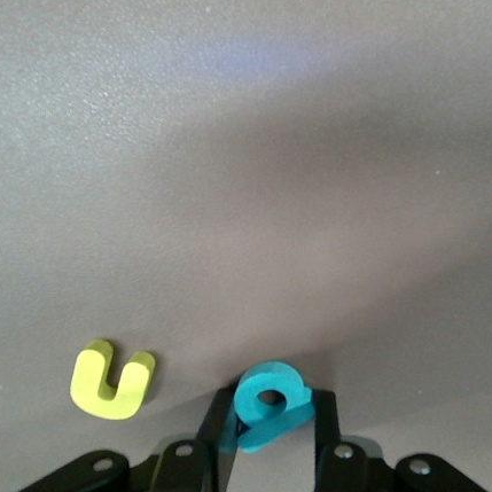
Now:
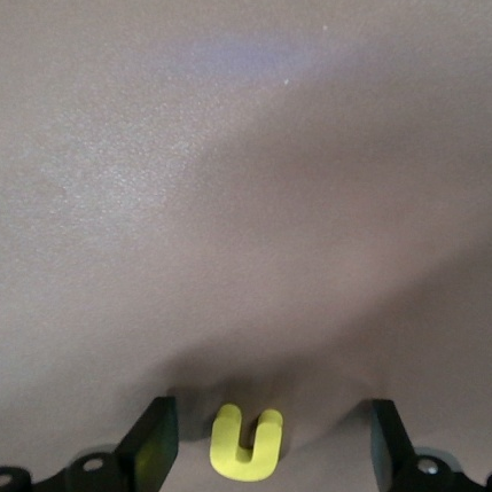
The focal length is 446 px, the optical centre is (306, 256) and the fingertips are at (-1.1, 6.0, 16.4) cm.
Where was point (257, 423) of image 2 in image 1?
[126, 362]
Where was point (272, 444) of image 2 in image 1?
[137, 385]
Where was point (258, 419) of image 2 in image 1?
[129, 359]
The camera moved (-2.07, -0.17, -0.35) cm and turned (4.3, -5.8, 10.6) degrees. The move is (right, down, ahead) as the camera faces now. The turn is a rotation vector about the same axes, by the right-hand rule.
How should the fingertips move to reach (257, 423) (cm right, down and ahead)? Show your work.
In image 1: (126, 362)
Lens distortion: small
With the camera's turn undone = (126, 362) rotated by (-4.3, 5.8, -10.6) degrees = (198, 421)
Shift in x = 198 - 257 = -59 px
Pixels from centre = 198 - 306 = -108 px
Depth = (focal length * move right - pixels from centre * move ahead) / shift = (446 * (-2.07) - (-108) * (-0.35)) / (-59) = (-923.22 - 37.8) / (-59) = -961.02 / (-59) = 16.3 cm
Right of the camera = (x - centre x) * depth / focal length = (257 - 306) * 16.3 / 446 = -1.8 cm
Down from the camera = (y - centre y) * depth / focal length = (423 - 256) * 16.3 / 446 = 6.1 cm
From the fingertips = (right, down, depth) - fingertips = (-1.8, 6.1, 16.3) - (-1.1, 6.0, 16.4) = (-0.7, 0.1, -0.1) cm
Would closing now pinch that exact spot? yes
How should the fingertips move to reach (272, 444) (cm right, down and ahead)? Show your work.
In image 1: (137, 385)
Lens distortion: small
With the camera's turn undone = (137, 385) rotated by (-4.3, 5.8, -10.6) degrees = (212, 443)
Shift in x = 212 - 272 = -60 px
Pixels from centre = 212 - 306 = -94 px
Depth = (focal length * move right - pixels from centre * move ahead) / shift = (446 * (-2.07) - (-94) * (-0.35)) / (-60) = (-923.22 - 32.9) / (-60) = -956.12 / (-60) = 15.9 cm
Right of the camera = (x - centre x) * depth / focal length = (272 - 306) * 15.9 / 446 = -1.2 cm
Down from the camera = (y - centre y) * depth / focal length = (444 - 256) * 15.9 / 446 = 6.7 cm
From the fingertips = (right, down, depth) - fingertips = (-1.2, 6.7, 15.9) - (-1.1, 6.0, 16.4) = (-0.1, 0.7, -0.5) cm
Would closing now pinch that exact spot? yes
